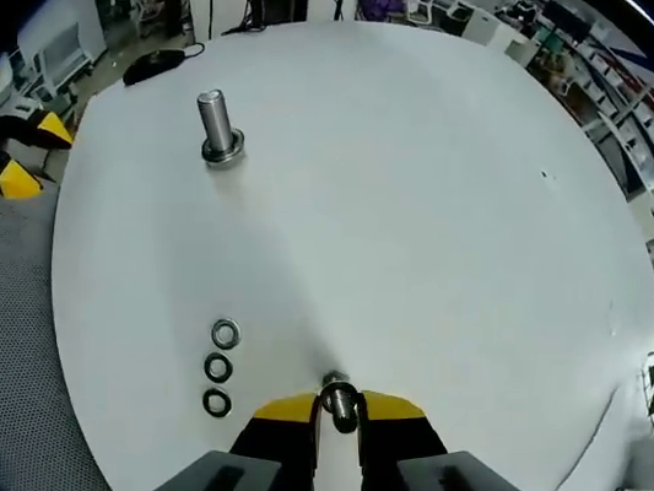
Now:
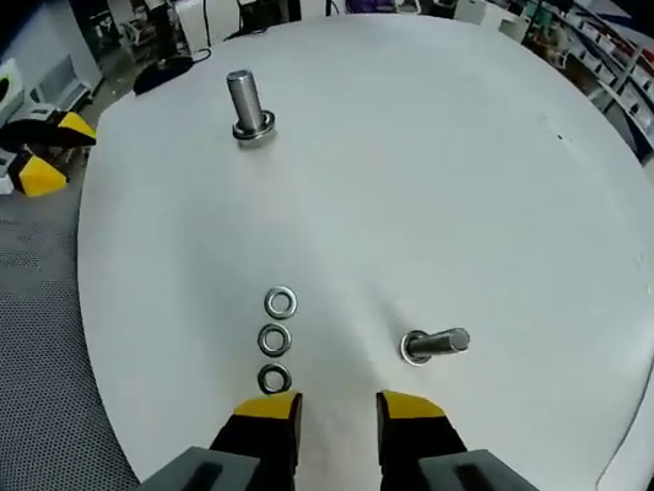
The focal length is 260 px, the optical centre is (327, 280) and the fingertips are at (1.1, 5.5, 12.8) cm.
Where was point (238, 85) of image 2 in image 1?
[208, 108]
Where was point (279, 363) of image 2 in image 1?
[221, 388]
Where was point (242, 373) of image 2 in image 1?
[189, 395]
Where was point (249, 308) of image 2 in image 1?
[199, 335]
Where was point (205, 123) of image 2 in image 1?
[178, 135]
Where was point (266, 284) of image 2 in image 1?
[215, 314]
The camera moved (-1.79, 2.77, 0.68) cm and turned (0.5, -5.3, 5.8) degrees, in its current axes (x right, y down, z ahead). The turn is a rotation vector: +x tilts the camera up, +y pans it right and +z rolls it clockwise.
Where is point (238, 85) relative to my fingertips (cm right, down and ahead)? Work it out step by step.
Same point in image 1: (208, 108)
Lens distortion: too large to triangulate
Depth ~ 13.5 cm
Right of the camera ~ -6.2 cm
Down from the camera ~ -13.6 cm
Offset = (right, down, depth) - fingertips = (-6.2, -13.6, 13.5) - (1.1, 5.5, 12.8) = (-7.3, -19.1, 0.7) cm
Between the fingers? no
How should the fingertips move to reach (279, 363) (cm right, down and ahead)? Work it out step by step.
Same point in image 1: (221, 388)
Lens distortion: too large to triangulate
Depth ~ 14.0 cm
Right of the camera ~ -2.7 cm
Down from the camera ~ 4.7 cm
Offset = (right, down, depth) - fingertips = (-2.7, 4.7, 14.0) - (1.1, 5.5, 12.8) = (-3.8, -0.8, 1.2) cm
Between the fingers? maybe
